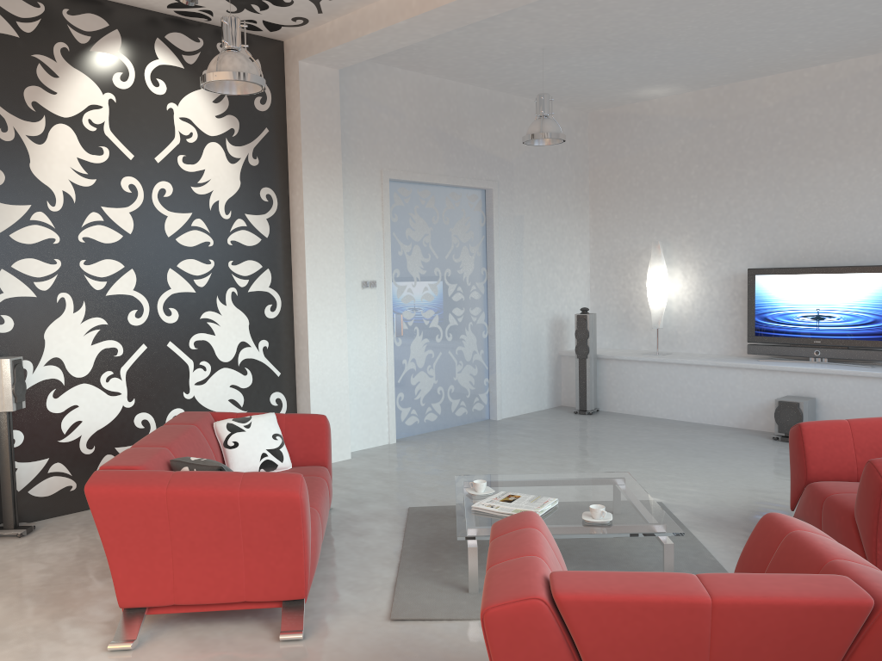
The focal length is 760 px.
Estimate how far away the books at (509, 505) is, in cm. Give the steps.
Edges: (472, 505), (558, 505)
Actual size ≈ 46.6 cm
Apparent size = 558 - 472 = 86 px
Depth = focal length * actual size / apparent size = 760 * 46.6 / 86 = 411.8 cm
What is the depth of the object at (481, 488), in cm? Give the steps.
Edges: (465, 491), (492, 488)
Actual size ≈ 15.6 cm
Apparent size = sqrt((492 - 465)^2 + (491 - 488)^2) = 27 px
Depth = focal length * actual size / apparent size = 760 * 15.6 / 27 = 439.1 cm
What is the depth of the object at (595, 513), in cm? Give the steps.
Edges: (581, 515), (612, 515)
Actual size ≈ 15.7 cm
Apparent size = 612 - 581 = 31 px
Depth = focal length * actual size / apparent size = 760 * 15.7 / 31 = 384.9 cm
